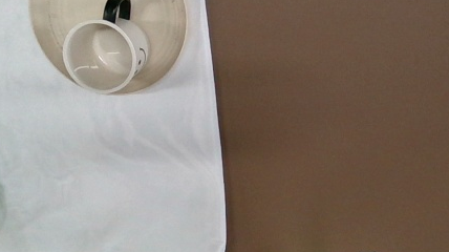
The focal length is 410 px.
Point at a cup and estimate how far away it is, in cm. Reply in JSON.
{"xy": [106, 51], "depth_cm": 59.8}
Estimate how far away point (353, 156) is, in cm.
65.2
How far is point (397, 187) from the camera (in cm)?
66.5
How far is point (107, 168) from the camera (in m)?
0.67
